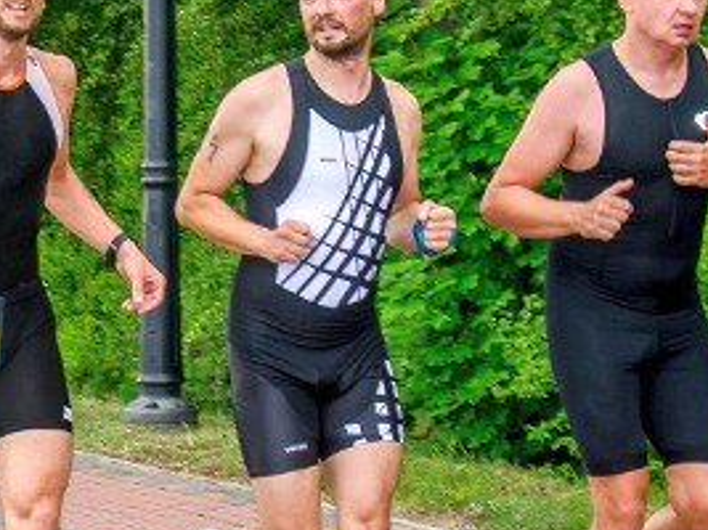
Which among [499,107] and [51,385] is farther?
[499,107]

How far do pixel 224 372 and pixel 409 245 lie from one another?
10.4 metres

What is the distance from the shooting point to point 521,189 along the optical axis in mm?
7943

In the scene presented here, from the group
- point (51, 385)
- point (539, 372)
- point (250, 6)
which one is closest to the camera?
point (51, 385)

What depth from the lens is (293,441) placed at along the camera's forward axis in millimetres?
7755

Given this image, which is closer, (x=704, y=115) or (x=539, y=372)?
(x=704, y=115)

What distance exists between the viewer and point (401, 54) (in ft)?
49.8

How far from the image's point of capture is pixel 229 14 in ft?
64.9

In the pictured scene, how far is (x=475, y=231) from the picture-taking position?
15.0 m

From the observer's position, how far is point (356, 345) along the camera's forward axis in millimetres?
7869

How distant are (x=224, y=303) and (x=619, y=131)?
9712 millimetres

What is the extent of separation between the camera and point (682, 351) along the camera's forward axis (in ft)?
26.4

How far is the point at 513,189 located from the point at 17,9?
1.54m

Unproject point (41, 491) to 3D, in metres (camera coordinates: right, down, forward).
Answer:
(-0.82, 0.59, 7.32)

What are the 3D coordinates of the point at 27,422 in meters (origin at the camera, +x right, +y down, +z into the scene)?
(-0.86, 0.42, 7.41)

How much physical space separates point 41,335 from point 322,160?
92 centimetres

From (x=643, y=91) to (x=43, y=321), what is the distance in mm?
1813

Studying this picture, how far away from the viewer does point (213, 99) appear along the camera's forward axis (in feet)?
64.8

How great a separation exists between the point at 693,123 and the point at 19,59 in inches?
75.5

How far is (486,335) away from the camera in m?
15.1

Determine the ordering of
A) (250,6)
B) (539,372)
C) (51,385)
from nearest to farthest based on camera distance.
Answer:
(51,385), (539,372), (250,6)

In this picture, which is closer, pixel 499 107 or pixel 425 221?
pixel 425 221

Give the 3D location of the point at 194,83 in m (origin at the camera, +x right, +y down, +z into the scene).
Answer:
(-1.13, -1.28, 19.87)
